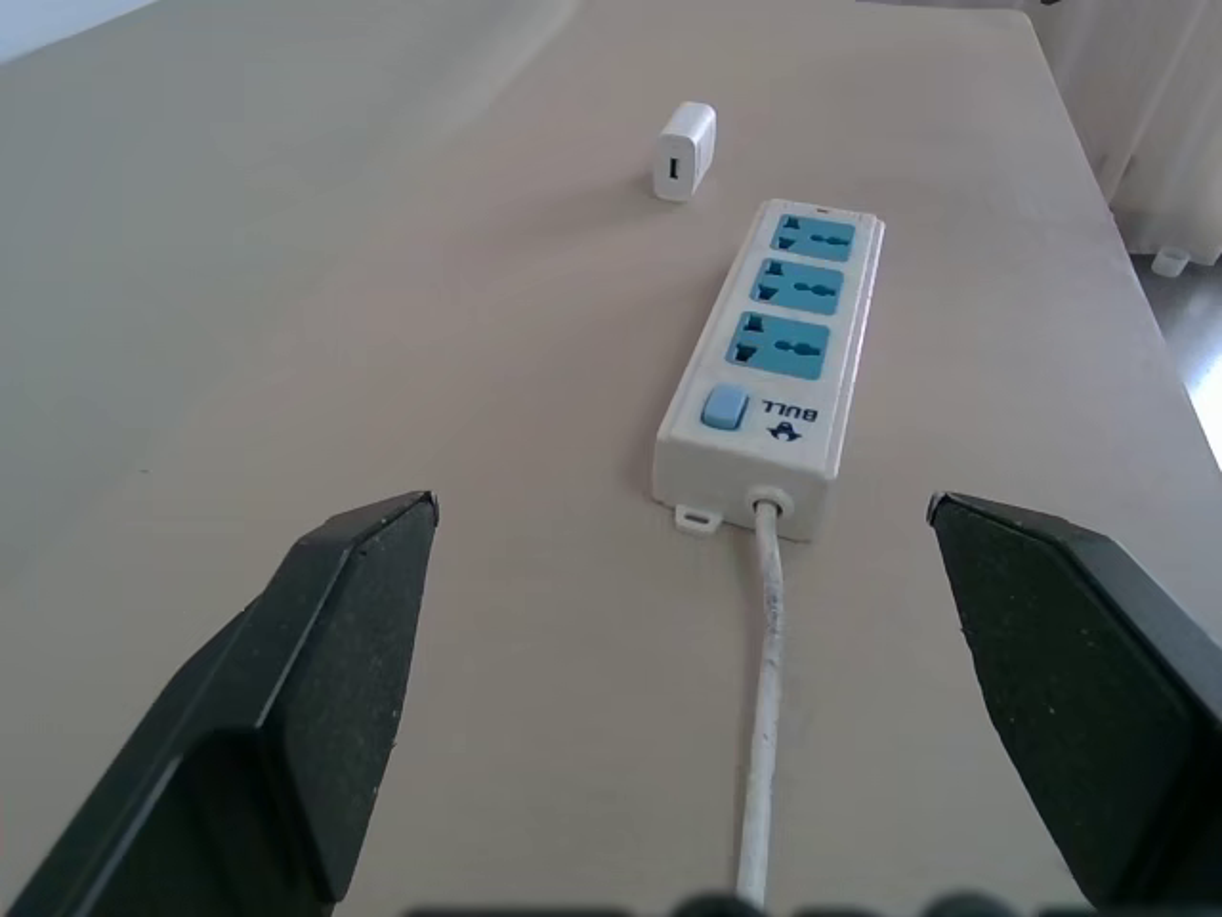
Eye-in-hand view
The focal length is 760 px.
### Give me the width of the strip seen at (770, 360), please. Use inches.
2.2 in

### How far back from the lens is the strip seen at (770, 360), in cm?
26.4 cm

